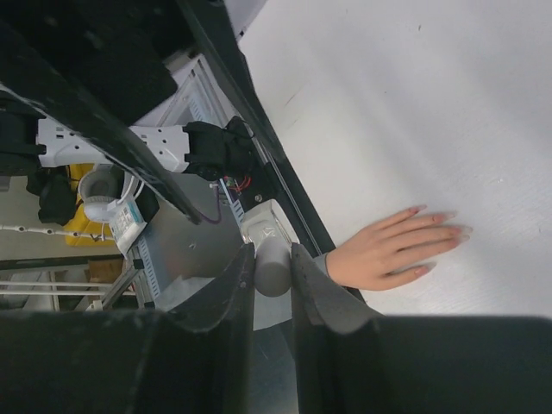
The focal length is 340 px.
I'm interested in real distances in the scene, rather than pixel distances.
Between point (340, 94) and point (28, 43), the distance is 453 millimeters.
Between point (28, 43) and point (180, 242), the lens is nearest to point (28, 43).
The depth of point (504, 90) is 377 millimeters.
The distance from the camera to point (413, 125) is 443 millimeters.
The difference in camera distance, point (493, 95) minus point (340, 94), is -138 millimeters.
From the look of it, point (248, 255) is 125 millimeters from the camera.
